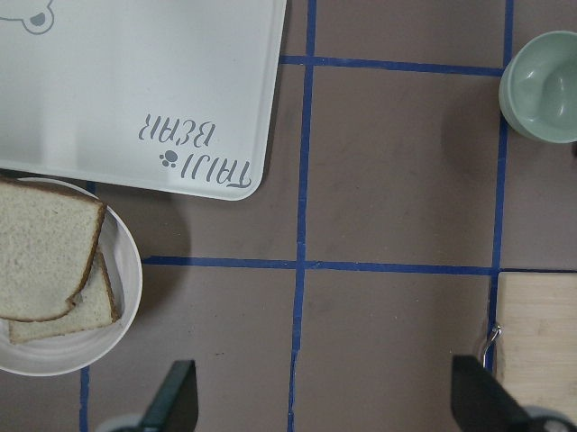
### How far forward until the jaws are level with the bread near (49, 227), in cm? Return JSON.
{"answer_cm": 25}

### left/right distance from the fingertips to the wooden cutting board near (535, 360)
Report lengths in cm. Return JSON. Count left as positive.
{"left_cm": -27}

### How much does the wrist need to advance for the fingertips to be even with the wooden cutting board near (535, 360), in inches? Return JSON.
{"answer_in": 12}

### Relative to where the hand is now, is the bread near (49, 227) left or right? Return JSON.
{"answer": "left"}

